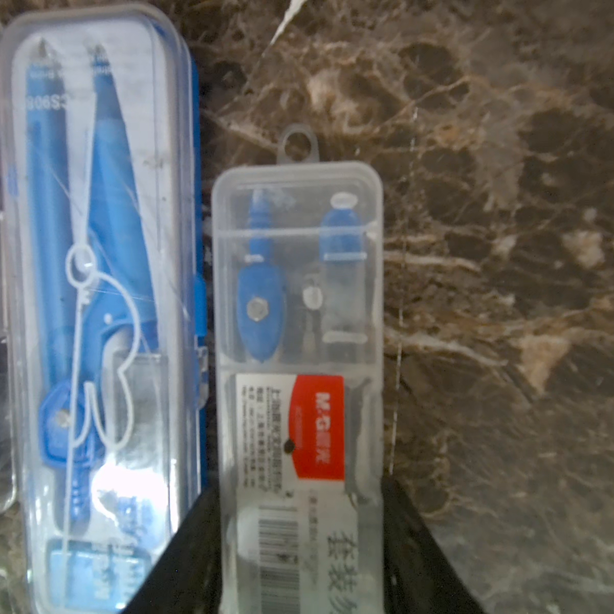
Determine if the end effector, advanced 0.09 m along its pointing direction, would still be short of the blue case at pixel 95,69.
Answer: No
Which side would I find the blue case at pixel 95,69 on relative to my fingers, left or right?
Answer: Left
tool tip to the red label at pixel 318,433, distance please
Answer: 0.026 m
In the gripper frame, how far must I translate up or down so I'm aligned with the blue case at pixel 95,69?
Answer: 0.099 m up
